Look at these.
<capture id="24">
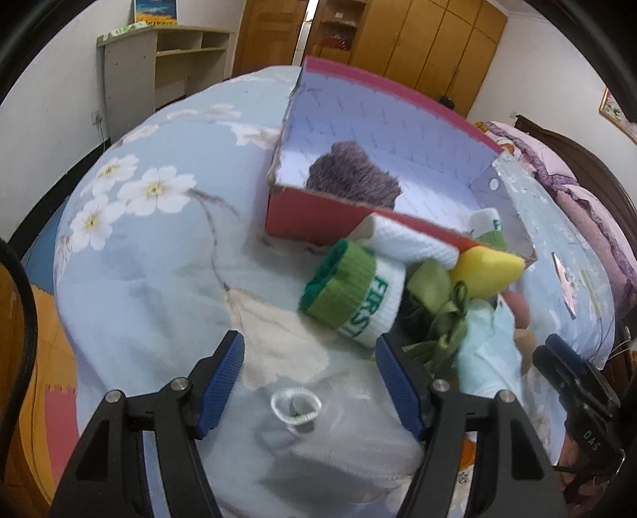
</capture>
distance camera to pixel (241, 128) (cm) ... 22.1
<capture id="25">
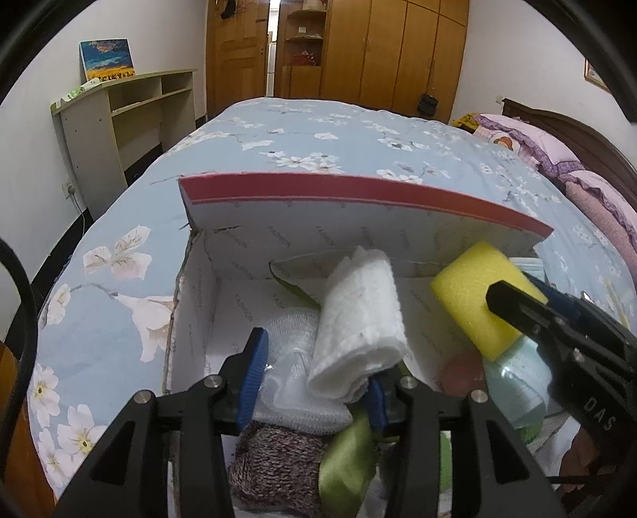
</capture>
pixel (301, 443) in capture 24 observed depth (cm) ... 10.7
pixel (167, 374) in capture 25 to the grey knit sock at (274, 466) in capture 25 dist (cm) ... 5.8
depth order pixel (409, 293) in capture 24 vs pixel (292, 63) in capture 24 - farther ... pixel (292, 63) in capture 24
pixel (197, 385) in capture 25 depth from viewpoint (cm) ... 7.3
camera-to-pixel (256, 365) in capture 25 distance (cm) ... 9.2
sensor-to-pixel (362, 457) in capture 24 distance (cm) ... 10.7
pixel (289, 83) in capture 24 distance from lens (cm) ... 51.0
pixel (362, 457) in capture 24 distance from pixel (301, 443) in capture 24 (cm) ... 3.7
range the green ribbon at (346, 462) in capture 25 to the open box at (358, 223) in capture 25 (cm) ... 11.9
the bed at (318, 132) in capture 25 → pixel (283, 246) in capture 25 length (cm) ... 46.8
